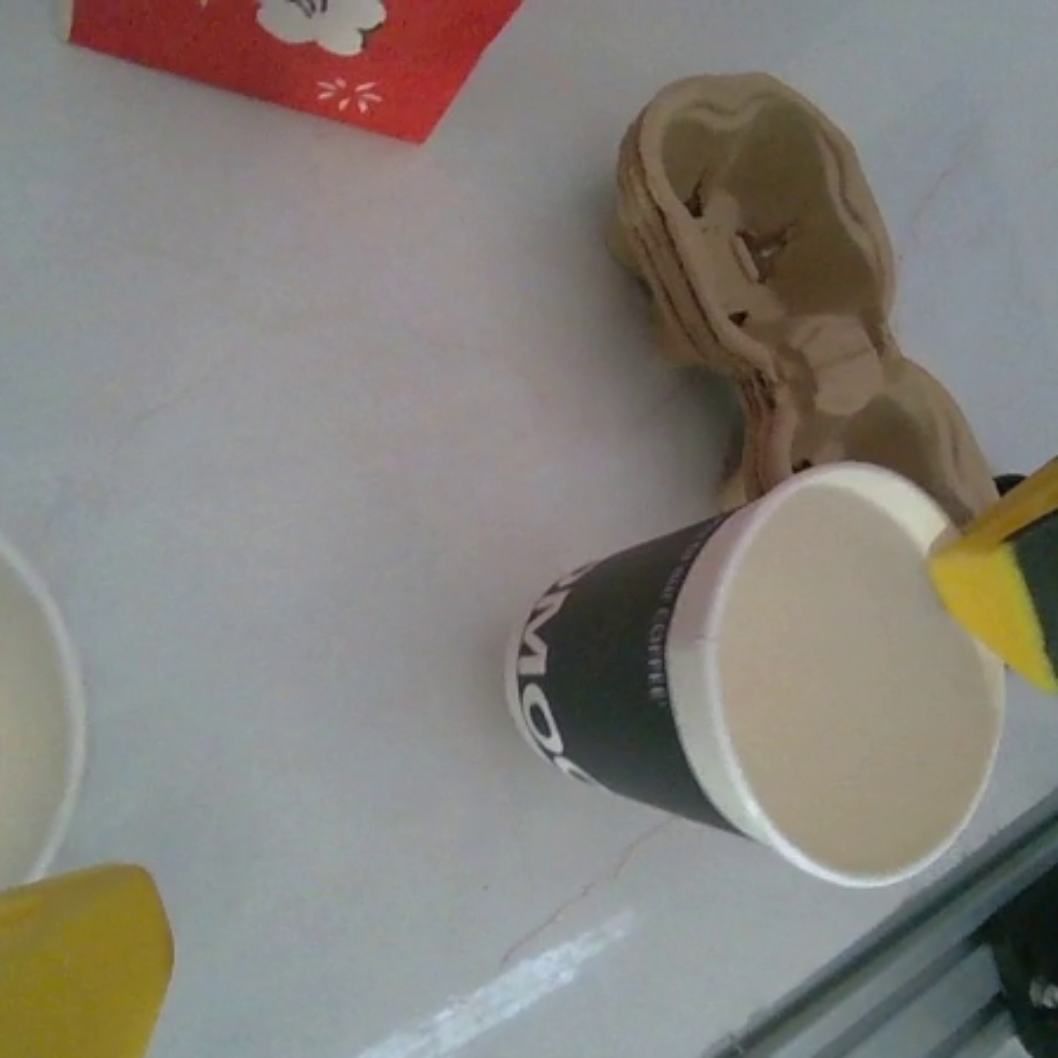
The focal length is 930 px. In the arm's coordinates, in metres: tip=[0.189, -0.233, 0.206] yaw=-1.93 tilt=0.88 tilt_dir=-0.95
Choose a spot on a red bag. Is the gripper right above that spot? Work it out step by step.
Red bag: at (378, 64)
Spot straight below the gripper: (236, 843)
Offset right in the image ≈ 0.011 m
Offset up in the image ≈ 0.222 m
Image right, in the arm's axes = (cos(yaw), sin(yaw)) = (cos(-1.93), sin(-1.93)) = (-0.352, -0.936)
Image up, in the arm's axes = (-sin(yaw), cos(yaw)) = (0.936, -0.352)
Move = offset right · image right + offset up · image up = 0.011 · (-0.352, -0.936) + 0.222 · (0.936, -0.352) = (0.204, -0.088) m
Goal = tip + move = (0.189, -0.233) + (0.204, -0.088) = (0.393, -0.321) m
Length of the move = √(0.204² + (-0.088)²) = 0.222 m
Lined up (within 0.02 m)? 0.222 ≥ 0.02, so no
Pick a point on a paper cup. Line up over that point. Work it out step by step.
Paper cup: at (759, 672)
Spot straight below the gripper: (236, 843)
Offset right in the image ≈ 0.077 m
Offset up in the image ≈ 0.036 m
Image right, in the arm's axes = (cos(yaw), sin(yaw)) = (cos(-1.93), sin(-1.93)) = (-0.352, -0.936)
Image up, in the arm's axes = (-sin(yaw), cos(yaw)) = (0.936, -0.352)
Move = offset right · image right + offset up · image up = 0.077 · (-0.352, -0.936) + 0.036 · (0.936, -0.352) = (0.007, -0.085) m
Goal = tip + move = (0.189, -0.233) + (0.007, -0.085) = (0.196, -0.318) m
Length of the move = √(0.007² + (-0.085)²) = 0.085 m
Already lined up (within 0.02 m)? 0.085 ≥ 0.02, so no
